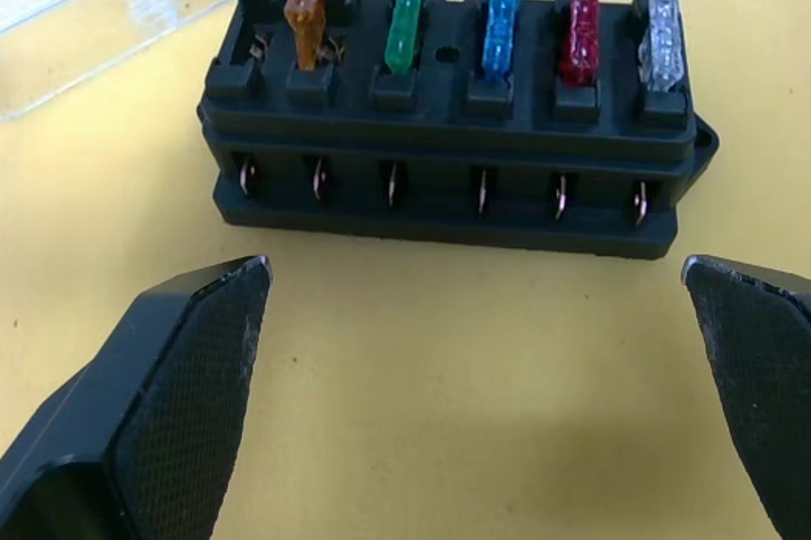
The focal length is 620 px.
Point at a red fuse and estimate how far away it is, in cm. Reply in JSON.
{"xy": [580, 51], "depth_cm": 10.4}
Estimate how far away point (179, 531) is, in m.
0.06
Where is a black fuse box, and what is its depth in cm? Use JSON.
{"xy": [428, 152], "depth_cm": 11.2}
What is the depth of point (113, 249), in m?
0.13
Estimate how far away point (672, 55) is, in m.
0.10
